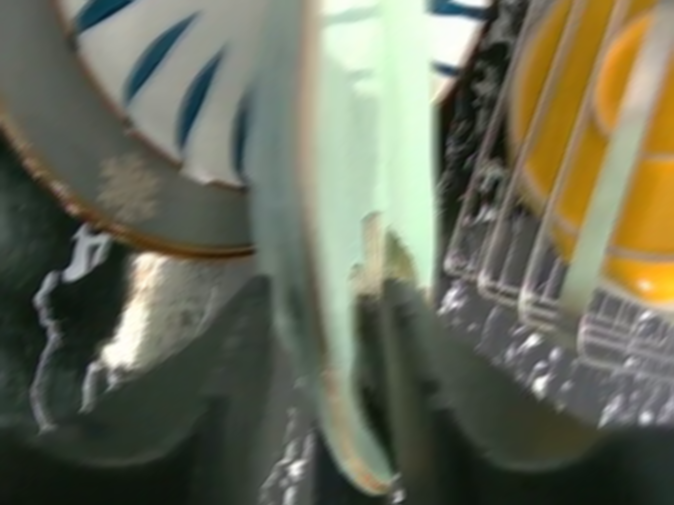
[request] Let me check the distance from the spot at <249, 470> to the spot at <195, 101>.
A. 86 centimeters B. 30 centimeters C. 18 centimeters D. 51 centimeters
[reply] C
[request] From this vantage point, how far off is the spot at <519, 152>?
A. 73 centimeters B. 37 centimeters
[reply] B
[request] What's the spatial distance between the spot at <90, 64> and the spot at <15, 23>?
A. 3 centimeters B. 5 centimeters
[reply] A
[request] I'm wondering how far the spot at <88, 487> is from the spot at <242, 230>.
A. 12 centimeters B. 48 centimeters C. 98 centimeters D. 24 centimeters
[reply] D
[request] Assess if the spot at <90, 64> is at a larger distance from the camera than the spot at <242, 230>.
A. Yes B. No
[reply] B
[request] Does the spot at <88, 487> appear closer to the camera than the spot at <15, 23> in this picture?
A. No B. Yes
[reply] B
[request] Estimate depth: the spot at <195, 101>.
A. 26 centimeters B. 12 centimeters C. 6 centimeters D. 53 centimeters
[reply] A
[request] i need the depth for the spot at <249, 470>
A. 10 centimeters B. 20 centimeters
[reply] A
